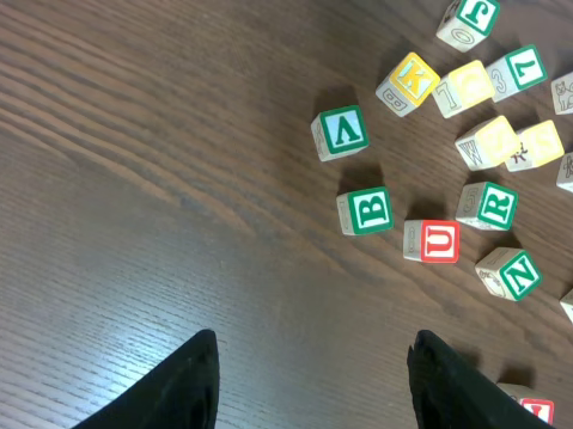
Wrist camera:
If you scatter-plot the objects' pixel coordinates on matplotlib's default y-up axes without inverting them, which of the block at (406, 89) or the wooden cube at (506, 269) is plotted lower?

The block.

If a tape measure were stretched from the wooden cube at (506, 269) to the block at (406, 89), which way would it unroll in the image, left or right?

Left.

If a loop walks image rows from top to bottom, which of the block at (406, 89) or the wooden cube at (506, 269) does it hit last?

The wooden cube.

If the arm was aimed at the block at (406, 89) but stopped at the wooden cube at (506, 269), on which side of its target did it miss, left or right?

Right.

